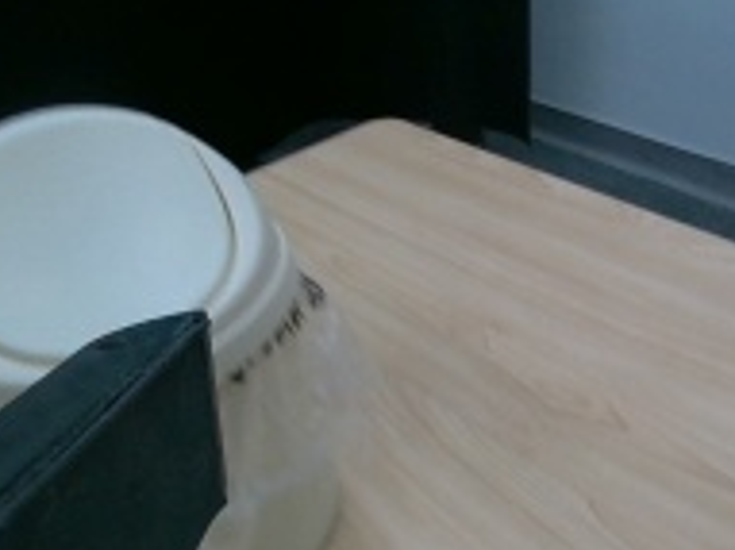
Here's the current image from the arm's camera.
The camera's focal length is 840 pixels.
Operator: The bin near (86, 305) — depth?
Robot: 30.0 centimetres.
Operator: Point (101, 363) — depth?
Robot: 8.5 centimetres.
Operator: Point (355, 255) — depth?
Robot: 59.0 centimetres.
